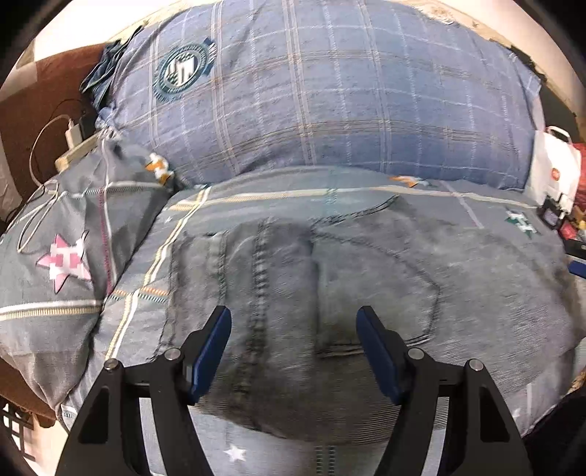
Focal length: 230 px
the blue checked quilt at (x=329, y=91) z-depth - 367 millimetres.
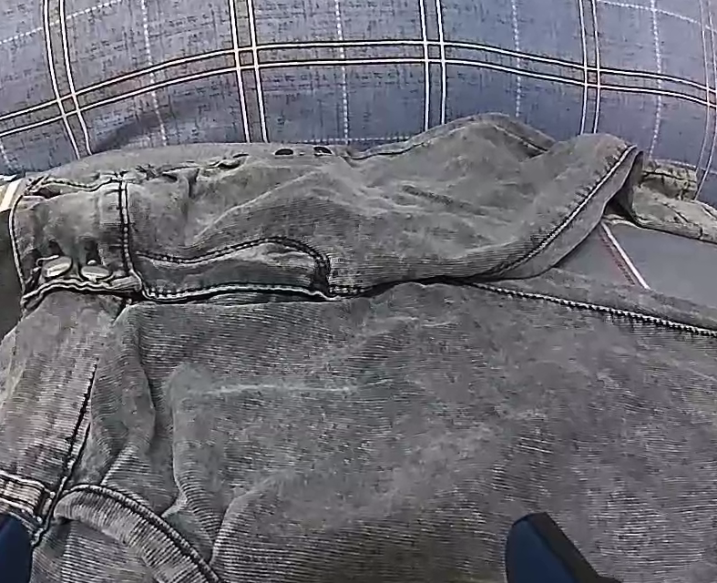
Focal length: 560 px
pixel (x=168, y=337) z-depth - 235 millimetres.
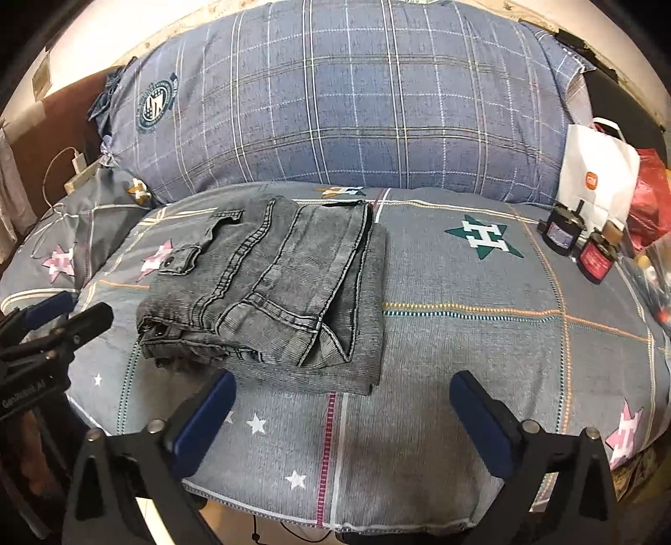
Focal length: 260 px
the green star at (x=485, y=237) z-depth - 308 millimetres.
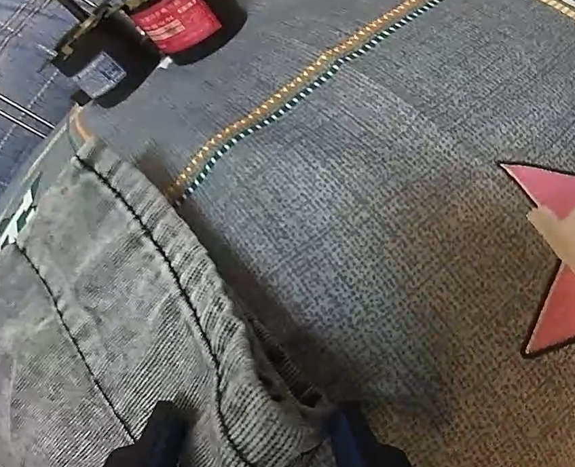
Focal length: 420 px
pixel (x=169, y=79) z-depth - 257 millimetres.
